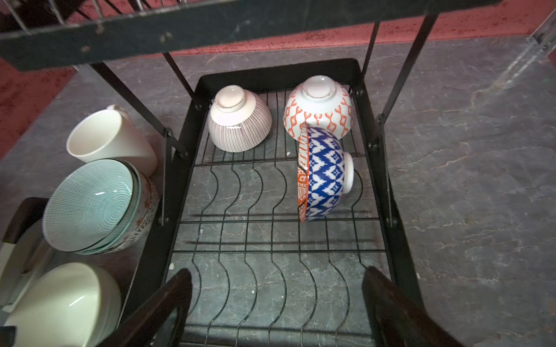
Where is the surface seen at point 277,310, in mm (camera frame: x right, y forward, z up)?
(3, 240, -163)

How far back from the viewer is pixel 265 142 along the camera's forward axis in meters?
0.353

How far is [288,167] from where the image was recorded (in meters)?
0.325

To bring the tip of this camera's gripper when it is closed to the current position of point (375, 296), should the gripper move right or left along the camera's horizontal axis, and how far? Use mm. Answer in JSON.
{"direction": "right", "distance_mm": 42}

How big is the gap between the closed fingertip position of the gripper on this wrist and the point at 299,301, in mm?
181

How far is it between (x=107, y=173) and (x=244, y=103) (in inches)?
8.74

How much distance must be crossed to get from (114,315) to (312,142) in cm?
29.7

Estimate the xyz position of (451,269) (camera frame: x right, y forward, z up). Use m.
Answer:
(0.211, 0.233, -0.113)

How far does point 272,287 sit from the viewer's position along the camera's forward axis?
0.251m

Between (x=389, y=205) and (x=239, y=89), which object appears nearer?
(x=389, y=205)

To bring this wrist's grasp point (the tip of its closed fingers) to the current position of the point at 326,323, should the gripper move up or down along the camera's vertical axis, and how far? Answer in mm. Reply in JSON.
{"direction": "down", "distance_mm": 118}

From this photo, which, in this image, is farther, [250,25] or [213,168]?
[213,168]

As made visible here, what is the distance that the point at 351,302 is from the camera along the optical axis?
23.2 centimetres

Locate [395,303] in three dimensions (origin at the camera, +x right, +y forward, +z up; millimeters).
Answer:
(43, 70, -45)

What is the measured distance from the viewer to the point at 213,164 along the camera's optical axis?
33.5cm

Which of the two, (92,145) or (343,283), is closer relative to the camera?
(343,283)

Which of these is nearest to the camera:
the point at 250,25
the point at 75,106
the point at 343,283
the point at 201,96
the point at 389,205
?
the point at 250,25

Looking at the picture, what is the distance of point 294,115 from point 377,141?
0.119 metres

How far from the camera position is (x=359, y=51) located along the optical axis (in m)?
0.439

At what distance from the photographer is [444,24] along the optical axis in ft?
1.357

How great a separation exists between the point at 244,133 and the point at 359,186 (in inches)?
7.54

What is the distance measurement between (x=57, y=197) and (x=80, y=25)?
265 mm

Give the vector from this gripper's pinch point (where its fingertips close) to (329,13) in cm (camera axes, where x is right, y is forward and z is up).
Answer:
(2.8, 0.3, 12.3)

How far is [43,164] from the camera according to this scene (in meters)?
0.421

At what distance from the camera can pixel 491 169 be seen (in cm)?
27.9

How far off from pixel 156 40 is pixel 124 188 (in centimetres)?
26.6

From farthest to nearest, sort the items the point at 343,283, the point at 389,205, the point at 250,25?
the point at 343,283, the point at 389,205, the point at 250,25
